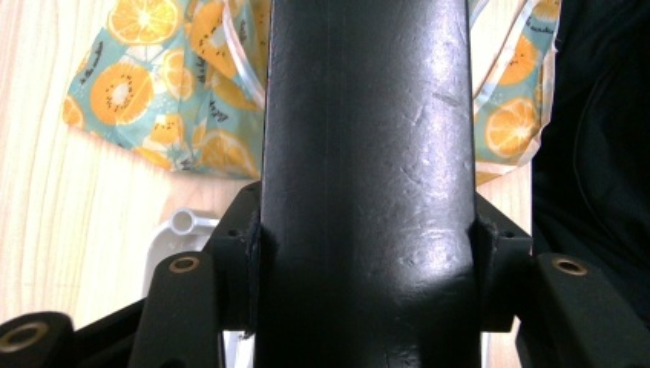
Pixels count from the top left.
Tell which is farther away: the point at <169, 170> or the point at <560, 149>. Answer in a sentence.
The point at <560, 149> is the farther one.
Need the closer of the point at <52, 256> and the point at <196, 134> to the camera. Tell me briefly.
The point at <196, 134>.
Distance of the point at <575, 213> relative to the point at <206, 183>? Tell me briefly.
Roughly 30.1 centimeters.
